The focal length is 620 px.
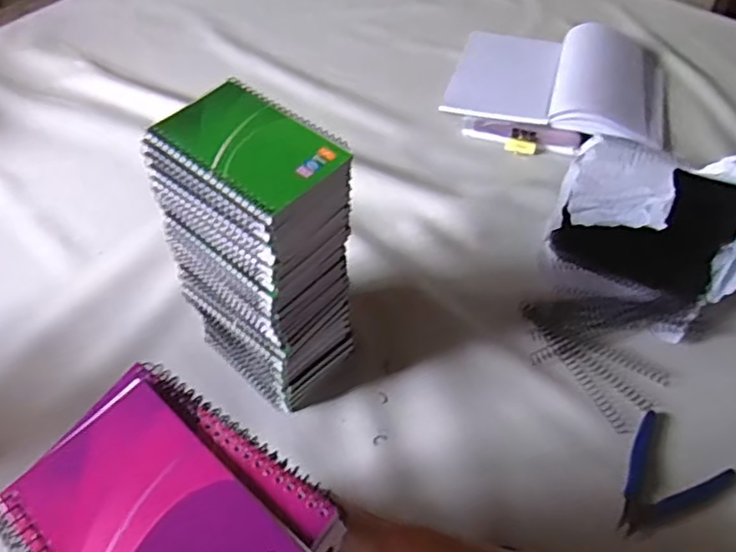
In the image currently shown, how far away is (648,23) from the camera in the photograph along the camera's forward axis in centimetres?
98.4

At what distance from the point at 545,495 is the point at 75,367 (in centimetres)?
47.8

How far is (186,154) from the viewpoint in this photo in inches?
16.65

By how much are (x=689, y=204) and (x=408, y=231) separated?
31.9 cm

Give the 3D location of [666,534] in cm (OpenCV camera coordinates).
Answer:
(24.6, 21.3, 53.8)

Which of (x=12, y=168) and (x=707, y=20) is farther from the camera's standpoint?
(x=707, y=20)

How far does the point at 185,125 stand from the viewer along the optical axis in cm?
44.1

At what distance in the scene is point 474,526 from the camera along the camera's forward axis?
0.557 m

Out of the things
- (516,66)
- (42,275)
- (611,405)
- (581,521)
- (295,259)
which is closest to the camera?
(295,259)

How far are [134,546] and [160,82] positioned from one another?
80.4 centimetres

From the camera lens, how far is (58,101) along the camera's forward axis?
869 millimetres

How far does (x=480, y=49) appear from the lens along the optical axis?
0.967 m

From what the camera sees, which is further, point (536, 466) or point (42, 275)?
point (42, 275)

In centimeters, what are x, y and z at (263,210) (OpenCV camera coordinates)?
(-6.8, -4.2, 39.5)

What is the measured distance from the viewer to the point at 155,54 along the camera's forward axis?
95.9 cm

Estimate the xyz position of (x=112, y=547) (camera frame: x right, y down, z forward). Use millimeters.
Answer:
(-111, 117, 268)

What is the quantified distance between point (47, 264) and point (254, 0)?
63.2cm

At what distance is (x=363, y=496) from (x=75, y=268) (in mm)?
413

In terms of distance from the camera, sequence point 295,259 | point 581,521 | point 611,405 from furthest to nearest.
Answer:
point 611,405
point 581,521
point 295,259

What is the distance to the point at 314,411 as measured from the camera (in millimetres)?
613

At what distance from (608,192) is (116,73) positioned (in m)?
0.721

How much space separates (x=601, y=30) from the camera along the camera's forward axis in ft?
2.997

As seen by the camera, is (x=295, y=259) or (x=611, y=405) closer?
(x=295, y=259)
